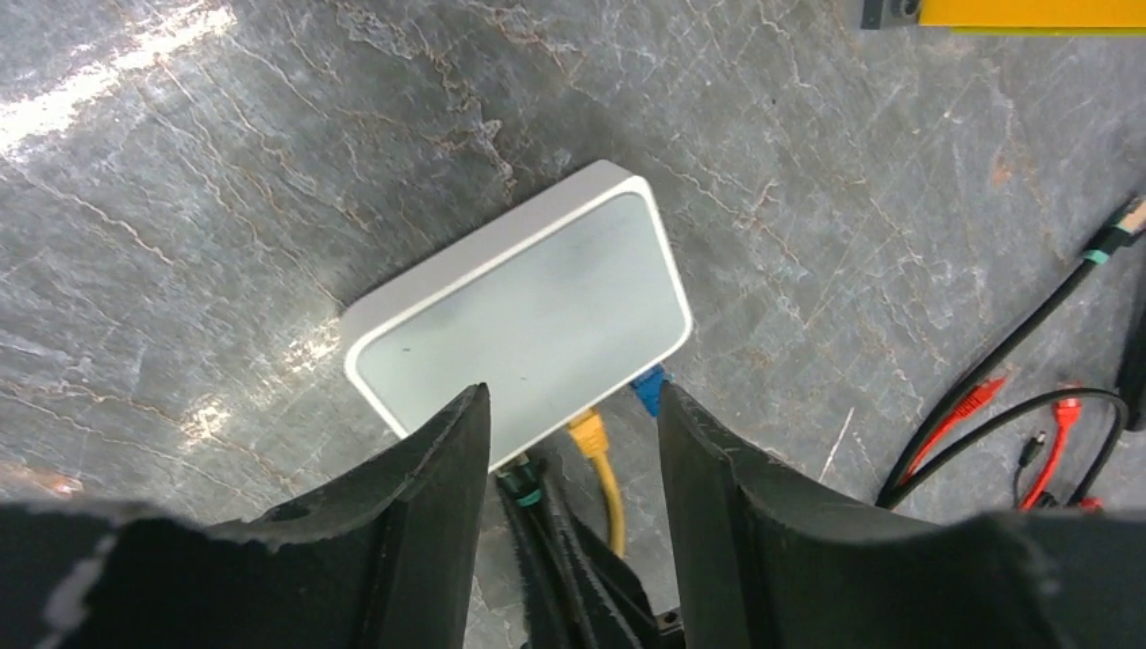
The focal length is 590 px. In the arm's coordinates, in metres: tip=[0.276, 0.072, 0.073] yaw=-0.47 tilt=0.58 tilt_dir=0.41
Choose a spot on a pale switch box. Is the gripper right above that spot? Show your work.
Pale switch box: at (527, 319)
Where the gripper would land: (528, 339)
Error right in the picture ≈ 0.000 m
Error up in the picture ≈ 0.008 m
Picture right, in the arm's axes = (cos(yaw), sin(yaw)) = (cos(-0.47), sin(-0.47)) = (0.892, -0.453)
Picture up, in the arm's axes = (-sin(yaw), cos(yaw)) = (0.453, 0.892)
Move = error right * picture right + error up * picture up = 0.000 * (0.892, -0.453) + 0.008 * (0.453, 0.892) = (0.004, 0.007) m
New position = tip + move = (0.276, 0.072) + (0.004, 0.007) = (0.280, 0.079) m
Distance to move = sqrt(0.004^2 + 0.007^2) = 0.008 m
Lined up (within 0.02 m)? 0.008 < 0.02, so yes
